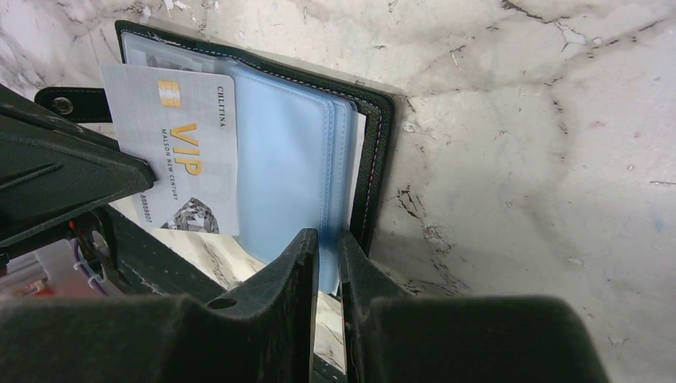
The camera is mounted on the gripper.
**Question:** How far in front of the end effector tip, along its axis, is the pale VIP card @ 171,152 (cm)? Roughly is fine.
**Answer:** 4 cm

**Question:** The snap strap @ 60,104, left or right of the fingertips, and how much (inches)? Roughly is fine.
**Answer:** 6 in left

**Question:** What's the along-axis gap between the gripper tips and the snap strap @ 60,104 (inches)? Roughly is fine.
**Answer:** 3 in

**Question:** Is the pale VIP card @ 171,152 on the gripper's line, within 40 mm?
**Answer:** No

